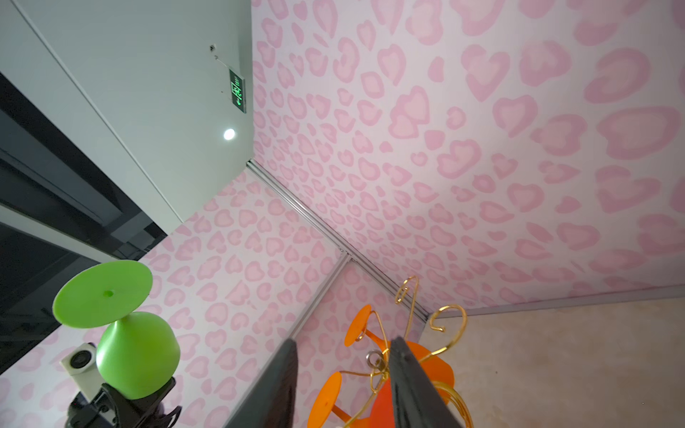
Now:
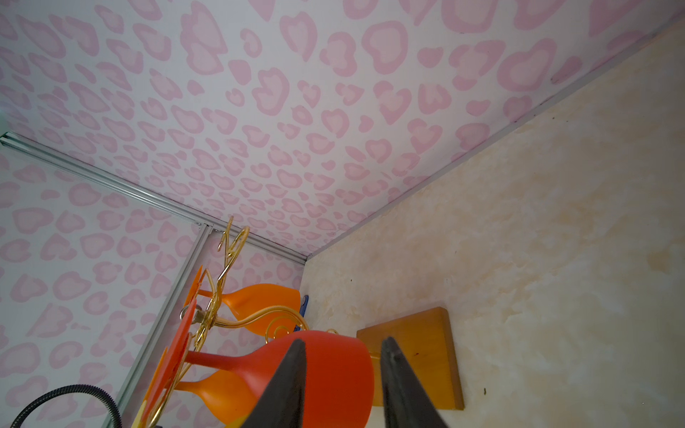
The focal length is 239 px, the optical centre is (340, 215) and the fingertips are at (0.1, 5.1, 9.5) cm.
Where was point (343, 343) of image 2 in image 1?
out of view
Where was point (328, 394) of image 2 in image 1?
out of view
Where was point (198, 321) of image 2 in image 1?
[380, 369]
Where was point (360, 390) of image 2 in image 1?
out of view
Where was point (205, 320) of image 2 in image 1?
[385, 370]
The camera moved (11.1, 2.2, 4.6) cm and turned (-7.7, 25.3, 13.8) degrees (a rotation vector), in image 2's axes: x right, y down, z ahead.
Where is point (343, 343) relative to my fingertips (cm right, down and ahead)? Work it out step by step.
Same point in image 1: out of view, so can't triangulate
Depth by eye ≈ 23.9 cm
Right of the camera ≈ 0.4 cm
Down from the camera ≈ 11.9 cm
From the fingertips = (right, down, depth) - fingertips = (0.4, 11.9, 23.9) - (0.1, 5.1, 9.5) = (0.3, 6.8, 14.4) cm
If I closed now, would that point be between the fingertips? no
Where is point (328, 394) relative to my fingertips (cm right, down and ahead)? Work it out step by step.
Same point in image 1: out of view, so can't triangulate
Depth by eye ≈ 20.4 cm
Right of the camera ≈ -1.0 cm
Down from the camera ≈ 14.3 cm
From the fingertips = (right, down, depth) - fingertips = (-1.0, 14.3, 20.4) - (0.1, 5.1, 9.5) = (-1.1, 9.2, 10.9) cm
If I closed now, would that point be between the fingertips? no
